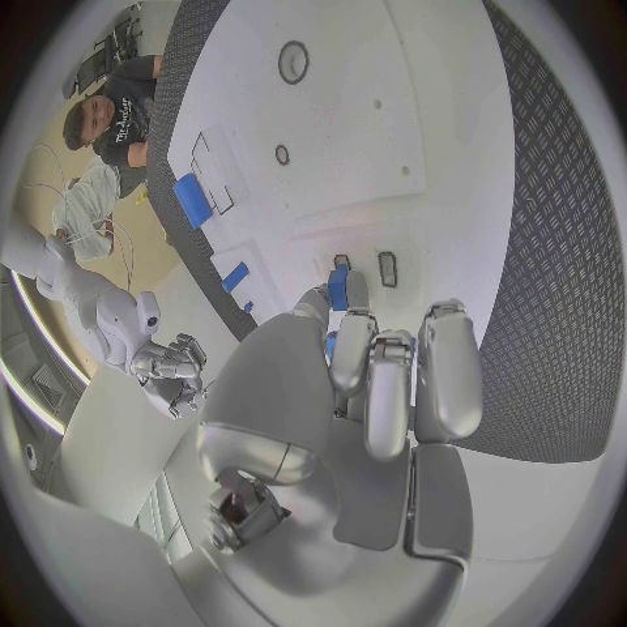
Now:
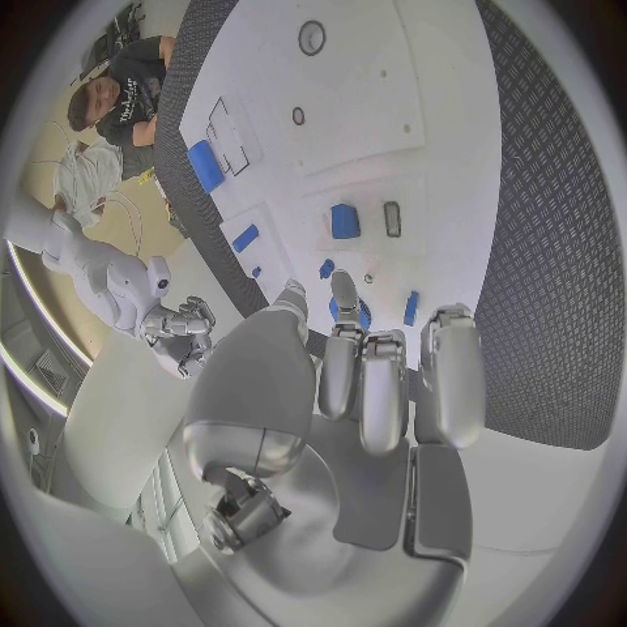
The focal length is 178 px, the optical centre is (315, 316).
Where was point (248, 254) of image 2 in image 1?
[240, 290]
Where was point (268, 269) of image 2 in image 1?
[260, 305]
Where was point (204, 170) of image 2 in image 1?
[191, 205]
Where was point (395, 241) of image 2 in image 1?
[390, 290]
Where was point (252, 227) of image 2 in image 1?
[242, 265]
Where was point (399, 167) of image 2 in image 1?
[395, 214]
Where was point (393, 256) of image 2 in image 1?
[389, 306]
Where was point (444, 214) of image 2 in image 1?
[445, 266]
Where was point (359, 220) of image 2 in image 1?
[352, 268]
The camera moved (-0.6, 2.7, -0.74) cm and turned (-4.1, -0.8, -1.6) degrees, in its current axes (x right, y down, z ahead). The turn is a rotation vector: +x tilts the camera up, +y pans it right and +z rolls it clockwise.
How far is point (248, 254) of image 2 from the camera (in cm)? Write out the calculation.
Same point in image 1: (240, 290)
Lens distortion: too large to triangulate
Depth by eye ~ 29.2 cm
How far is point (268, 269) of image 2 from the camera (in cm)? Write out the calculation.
Same point in image 1: (260, 305)
Lens distortion: too large to triangulate
Depth by eye ~ 28.6 cm
